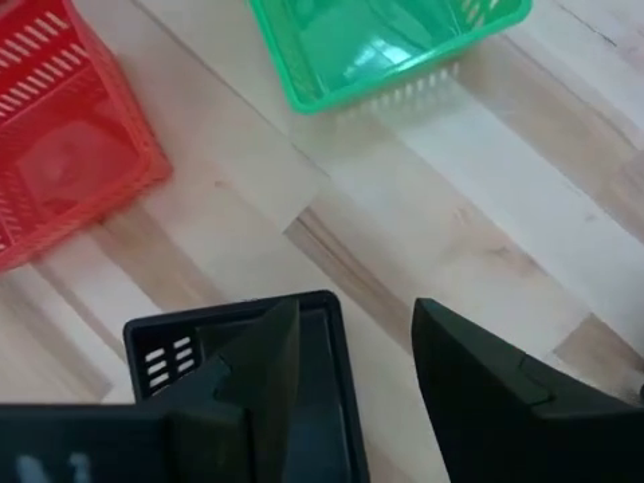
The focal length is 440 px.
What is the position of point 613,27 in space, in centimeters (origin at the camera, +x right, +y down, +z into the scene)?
(15.6, -11.5, 23.3)

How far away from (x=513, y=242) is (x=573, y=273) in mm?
36

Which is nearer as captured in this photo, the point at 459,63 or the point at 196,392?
the point at 196,392

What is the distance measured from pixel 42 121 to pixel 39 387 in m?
0.177

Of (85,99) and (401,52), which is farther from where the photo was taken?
(85,99)

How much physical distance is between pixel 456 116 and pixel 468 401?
20.5cm

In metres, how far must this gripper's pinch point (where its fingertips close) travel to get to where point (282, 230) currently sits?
0.158

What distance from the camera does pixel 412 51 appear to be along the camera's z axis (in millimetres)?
249

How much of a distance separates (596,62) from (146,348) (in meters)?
0.283

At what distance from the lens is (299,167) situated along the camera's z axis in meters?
0.259

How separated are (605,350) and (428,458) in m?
0.115

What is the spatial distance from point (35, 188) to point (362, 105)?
22.1 cm

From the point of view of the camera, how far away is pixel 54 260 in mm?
283

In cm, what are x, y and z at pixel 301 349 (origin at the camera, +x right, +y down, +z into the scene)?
(-1.3, 6.5, 26.1)

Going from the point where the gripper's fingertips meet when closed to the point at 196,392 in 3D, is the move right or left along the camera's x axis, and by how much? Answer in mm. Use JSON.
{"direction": "left", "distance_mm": 26}

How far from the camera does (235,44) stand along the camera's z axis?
263 mm

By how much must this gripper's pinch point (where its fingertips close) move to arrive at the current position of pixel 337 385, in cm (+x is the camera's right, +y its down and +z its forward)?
(0.0, 6.7, 14.8)

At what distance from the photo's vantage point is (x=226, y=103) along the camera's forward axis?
265 mm

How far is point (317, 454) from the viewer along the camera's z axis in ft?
0.854

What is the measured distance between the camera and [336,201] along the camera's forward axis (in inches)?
10.10

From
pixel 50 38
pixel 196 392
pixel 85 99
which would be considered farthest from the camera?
pixel 85 99

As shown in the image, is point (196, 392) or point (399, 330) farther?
point (399, 330)

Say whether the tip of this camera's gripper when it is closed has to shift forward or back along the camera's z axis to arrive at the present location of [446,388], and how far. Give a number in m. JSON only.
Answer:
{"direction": "back", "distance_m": 0.027}

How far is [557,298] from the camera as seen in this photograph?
240 mm

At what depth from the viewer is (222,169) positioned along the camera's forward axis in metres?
0.266

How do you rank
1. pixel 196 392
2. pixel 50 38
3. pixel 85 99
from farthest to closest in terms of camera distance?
pixel 85 99 → pixel 50 38 → pixel 196 392

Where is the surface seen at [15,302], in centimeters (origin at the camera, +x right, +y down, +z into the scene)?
(-20.8, 4.1, 28.8)
